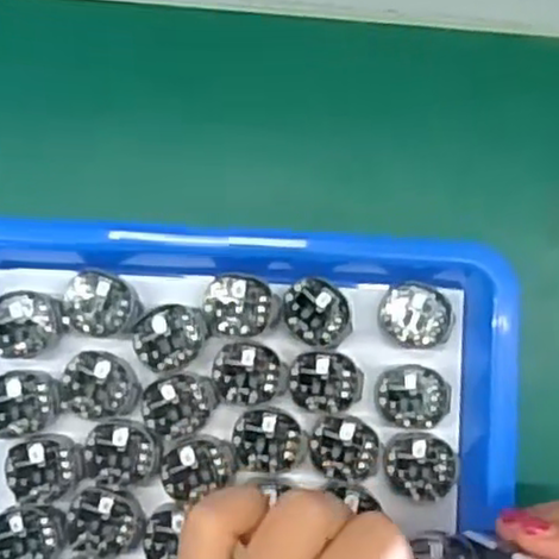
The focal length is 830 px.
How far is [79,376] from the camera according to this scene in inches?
12.56

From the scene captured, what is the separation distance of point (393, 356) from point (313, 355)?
3.2cm

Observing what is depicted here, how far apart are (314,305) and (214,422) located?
0.06 m

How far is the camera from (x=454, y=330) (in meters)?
0.33

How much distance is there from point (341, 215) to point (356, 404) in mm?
79

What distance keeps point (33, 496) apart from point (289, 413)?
102mm

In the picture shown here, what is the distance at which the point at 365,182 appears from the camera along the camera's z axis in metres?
0.34

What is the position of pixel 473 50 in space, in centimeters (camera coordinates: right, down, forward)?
(8.0, -9.5, 34.0)

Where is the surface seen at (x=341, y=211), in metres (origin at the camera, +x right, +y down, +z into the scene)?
(0.026, -0.029, 0.344)

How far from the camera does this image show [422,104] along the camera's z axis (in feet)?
1.13

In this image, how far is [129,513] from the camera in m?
0.32

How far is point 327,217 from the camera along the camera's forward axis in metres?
0.34

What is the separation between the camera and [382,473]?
0.32 meters

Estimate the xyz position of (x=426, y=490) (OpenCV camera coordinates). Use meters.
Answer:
(0.057, 0.083, 0.318)

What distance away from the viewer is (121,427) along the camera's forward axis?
1.045 feet

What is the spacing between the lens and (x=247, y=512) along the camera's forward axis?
0.795 feet

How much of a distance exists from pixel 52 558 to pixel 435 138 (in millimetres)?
225

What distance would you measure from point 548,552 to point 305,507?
0.07 meters
